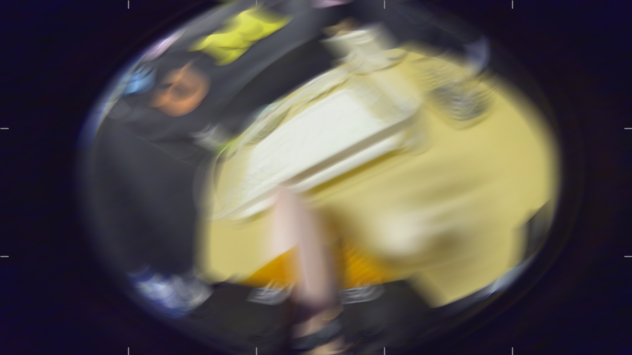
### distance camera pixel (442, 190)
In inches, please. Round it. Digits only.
6

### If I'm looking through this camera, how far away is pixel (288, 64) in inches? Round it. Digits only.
20

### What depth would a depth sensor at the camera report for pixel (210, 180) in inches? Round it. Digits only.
35

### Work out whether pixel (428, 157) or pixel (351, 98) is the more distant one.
pixel (351, 98)

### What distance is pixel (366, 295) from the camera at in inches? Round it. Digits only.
2

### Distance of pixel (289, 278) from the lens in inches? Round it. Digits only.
3

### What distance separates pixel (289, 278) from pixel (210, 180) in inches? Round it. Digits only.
43

